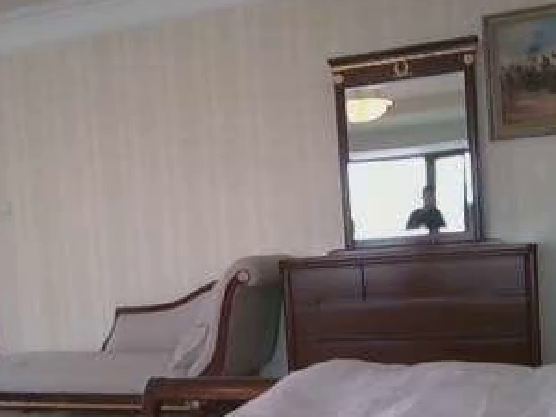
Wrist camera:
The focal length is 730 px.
Guess how far the spot at 196,137 is from the lens. Answer: Approximately 4.13 m.
Guess how far the spot at 111,98 is from the lens. Answer: Approximately 4.30 m.
Guess how far the spot at 235,183 is from the lens. Answer: Approximately 4.05 m.
Guess how far the spot at 257,170 is from the lens. Answer: Approximately 4.01 m.
Guess how far the spot at 119,161 is from the lens. Answer: Approximately 4.28 m.
